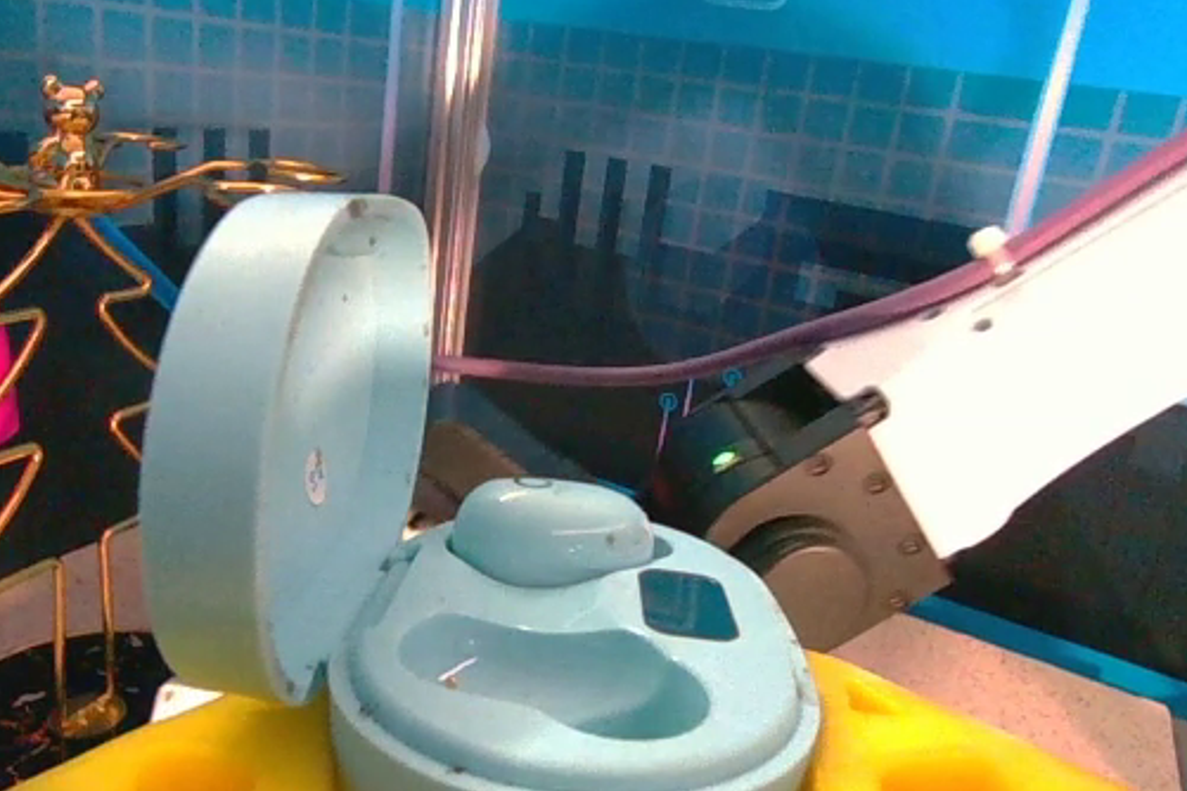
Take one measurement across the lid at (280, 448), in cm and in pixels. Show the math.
Physical span ≈ 3.5 cm
Opposite edges: (240, 692), (323, 194)
Apparent span = √((323 − 240)² + (692 − 194)²) = 505 px
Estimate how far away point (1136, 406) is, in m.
0.251
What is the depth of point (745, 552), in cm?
24.3
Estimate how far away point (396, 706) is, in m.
0.063
